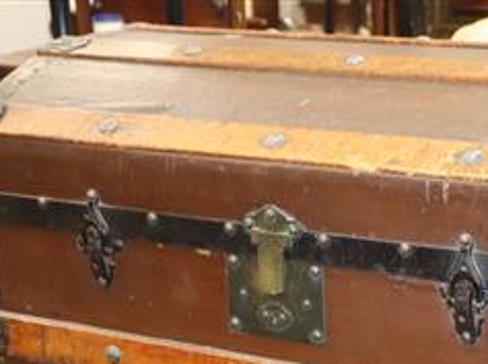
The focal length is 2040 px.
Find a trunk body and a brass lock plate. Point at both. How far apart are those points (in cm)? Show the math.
Trunk body: at (400, 336), depth ≈ 176.0 cm
Brass lock plate: at (276, 282), depth ≈ 180.0 cm
Offset across the image ≈ 11.9 cm
Depth offset = 180.0 - 176.0 = 4.0 cm
Total distance = √(offset across the image² + depth offset²) = √(11.9² + 4.0²) = 12.6 cm
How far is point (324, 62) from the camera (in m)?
1.930
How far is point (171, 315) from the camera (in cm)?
188.1
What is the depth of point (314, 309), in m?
1.796
